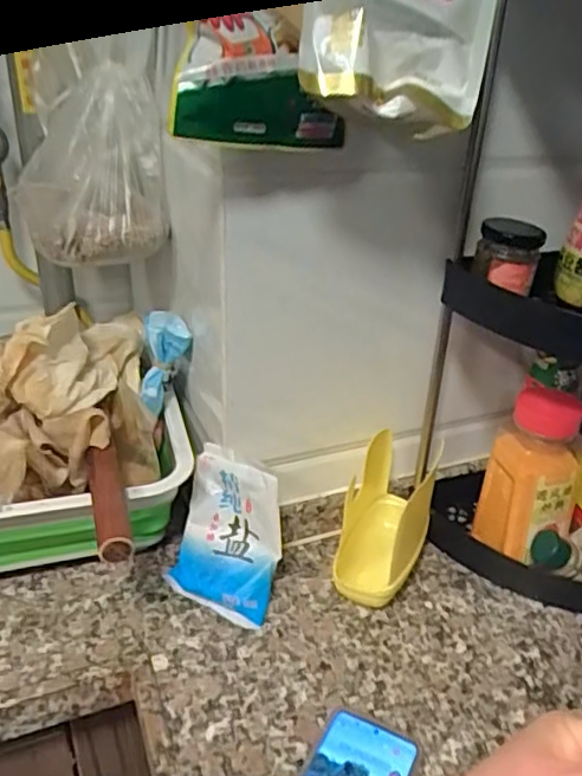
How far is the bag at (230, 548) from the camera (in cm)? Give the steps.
Opposite edges: (253, 465), (213, 611)
True span ~ 14.9 cm
Span in the image = sqrt((253 - 213)**2 + (611 - 465)**2) = 151 px
Focal length ~ 690 px
Distance = focal length * true span / span in the image = 690 * 14.9 / 151 = 68.1 cm
